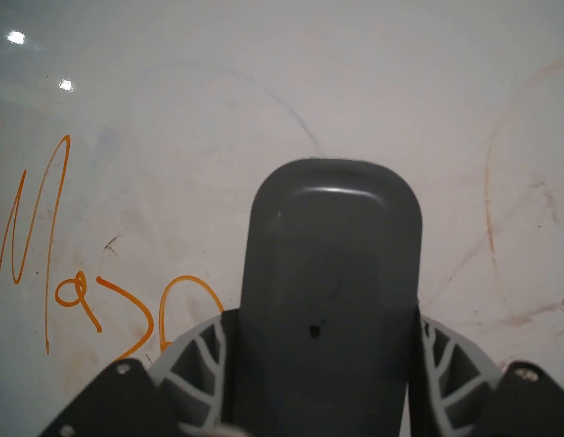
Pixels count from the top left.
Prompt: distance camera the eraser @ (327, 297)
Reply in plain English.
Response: 96mm.

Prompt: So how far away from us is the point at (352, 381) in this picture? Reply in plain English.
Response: 96mm from the camera.

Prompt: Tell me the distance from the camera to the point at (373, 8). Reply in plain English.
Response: The depth is 150mm.

